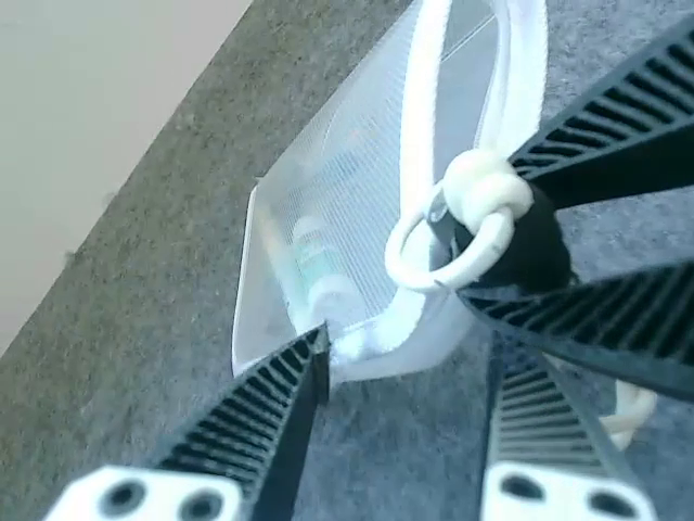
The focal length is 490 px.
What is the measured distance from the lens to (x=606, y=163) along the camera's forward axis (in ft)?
0.28

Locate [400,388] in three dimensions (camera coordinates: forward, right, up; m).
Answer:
(0.246, 0.027, -0.063)

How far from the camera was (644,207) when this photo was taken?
0.22 meters

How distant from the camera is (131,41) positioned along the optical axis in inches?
15.99

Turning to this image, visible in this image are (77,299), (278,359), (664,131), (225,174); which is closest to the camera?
(664,131)

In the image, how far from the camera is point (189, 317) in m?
0.34

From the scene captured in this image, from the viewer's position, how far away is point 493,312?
0.10m

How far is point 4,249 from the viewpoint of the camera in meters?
0.40

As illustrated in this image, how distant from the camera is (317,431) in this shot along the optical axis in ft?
0.85

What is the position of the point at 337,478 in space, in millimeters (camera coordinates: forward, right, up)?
(245, -5, -108)

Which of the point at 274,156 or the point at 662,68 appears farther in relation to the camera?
the point at 274,156

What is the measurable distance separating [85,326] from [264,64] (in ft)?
0.85

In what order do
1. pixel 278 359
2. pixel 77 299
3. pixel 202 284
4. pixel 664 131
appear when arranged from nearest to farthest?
pixel 664 131 → pixel 278 359 → pixel 202 284 → pixel 77 299

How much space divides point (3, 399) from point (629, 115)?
499 mm

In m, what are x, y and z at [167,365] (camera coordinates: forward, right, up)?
(0.336, -0.123, -0.071)

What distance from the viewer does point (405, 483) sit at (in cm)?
22.8

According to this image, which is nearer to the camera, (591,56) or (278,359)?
(278,359)

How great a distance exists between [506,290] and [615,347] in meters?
0.02

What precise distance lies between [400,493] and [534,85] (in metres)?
0.18

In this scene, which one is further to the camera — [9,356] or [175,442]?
[9,356]

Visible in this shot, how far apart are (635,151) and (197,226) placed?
33.6 centimetres

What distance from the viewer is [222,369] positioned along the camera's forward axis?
0.31 meters

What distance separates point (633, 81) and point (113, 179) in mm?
442
